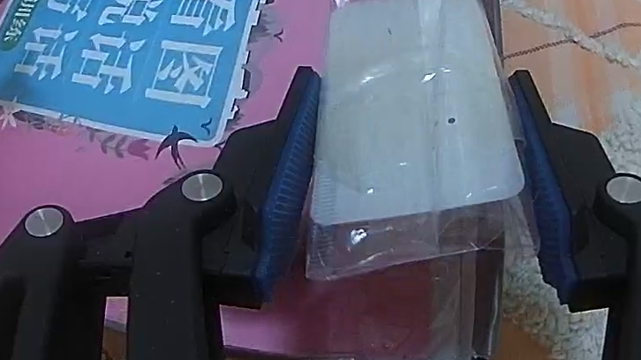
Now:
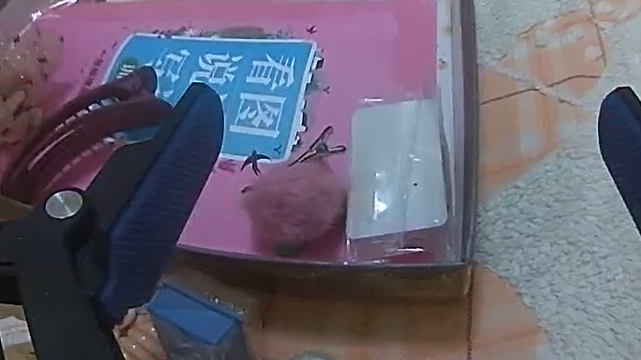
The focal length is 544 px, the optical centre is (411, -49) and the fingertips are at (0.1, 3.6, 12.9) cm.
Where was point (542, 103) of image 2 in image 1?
[583, 62]
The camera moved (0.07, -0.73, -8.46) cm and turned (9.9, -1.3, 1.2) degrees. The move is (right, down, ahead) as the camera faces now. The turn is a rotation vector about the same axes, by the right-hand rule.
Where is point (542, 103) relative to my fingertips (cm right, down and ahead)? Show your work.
In image 1: (583, 62)
Lens distortion: small
With the camera's turn undone = (583, 62) rotated by (-9.9, 1.3, -1.2) degrees = (610, 162)
Shift in x = 610 - 542 = 68 px
Pixels from centre = 610 - 411 = 199 px
Depth = (focal length · move right - pixels from centre · move ahead) / shift = (544 · 0.07 - 199 · (-8.46)) / 68 = (38.08 - (-1683.54)) / 68 = 1721.62 / 68 = 25.3 cm
Right of the camera ≈ 6.4 cm
Down from the camera ≈ 7.4 cm
Offset = (right, down, depth) - fingertips = (6.4, 7.4, 25.3) - (0.1, 3.6, 12.9) = (6.3, 3.8, 12.4) cm
Between the fingers? no
